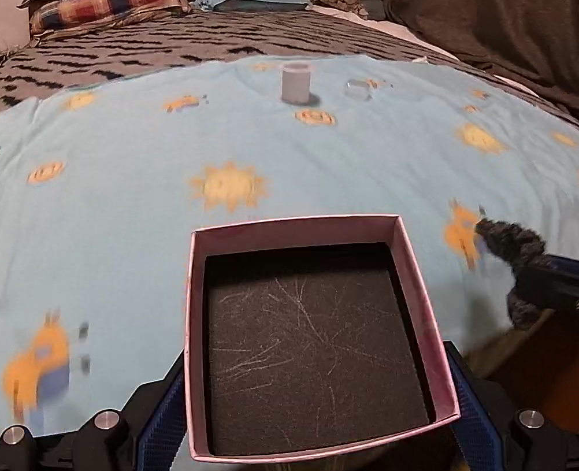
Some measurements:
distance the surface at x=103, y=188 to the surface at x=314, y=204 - 16.9cm
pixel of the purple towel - No purple towel in view
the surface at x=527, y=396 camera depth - 61.1cm
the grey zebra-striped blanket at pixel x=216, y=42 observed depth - 73.5cm
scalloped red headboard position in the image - Not in the image
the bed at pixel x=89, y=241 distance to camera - 21.1cm
